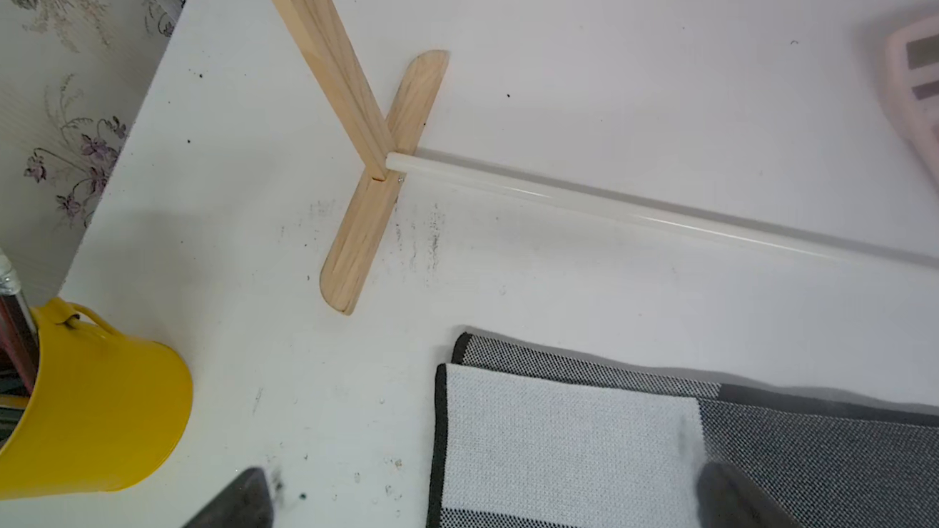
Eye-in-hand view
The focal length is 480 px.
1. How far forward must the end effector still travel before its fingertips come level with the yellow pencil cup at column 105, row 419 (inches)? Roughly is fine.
5
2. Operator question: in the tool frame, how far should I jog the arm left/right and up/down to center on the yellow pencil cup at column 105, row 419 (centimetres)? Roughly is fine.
left: 22; down: 13
